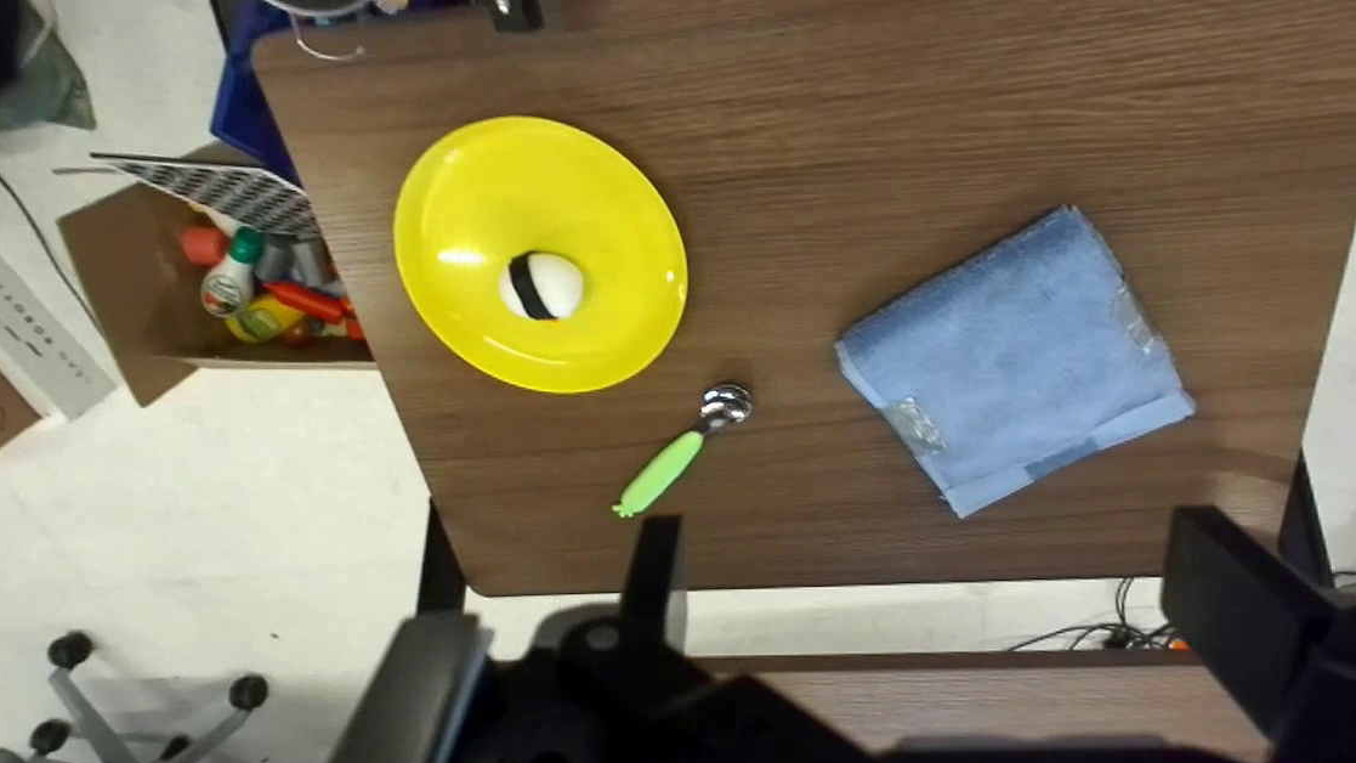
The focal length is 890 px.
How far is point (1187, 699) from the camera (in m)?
0.76
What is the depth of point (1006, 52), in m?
0.49
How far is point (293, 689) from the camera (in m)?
2.17
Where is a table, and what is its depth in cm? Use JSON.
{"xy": [787, 109], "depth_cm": 52.2}
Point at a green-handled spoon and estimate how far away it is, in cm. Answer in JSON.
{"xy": [663, 473], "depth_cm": 67.6}
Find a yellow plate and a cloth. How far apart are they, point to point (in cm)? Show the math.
Yellow plate: pixel (544, 351), depth ≈ 62.7 cm
Cloth: pixel (1019, 351), depth ≈ 57.2 cm
Gap in the image plane ≈ 31.9 cm
Depth gap = 62.7 - 57.2 = 5.5 cm
Straight-line distance = √(gap in the image plane² + depth gap²) = √(31.9² + 5.5²) = 32.4 cm
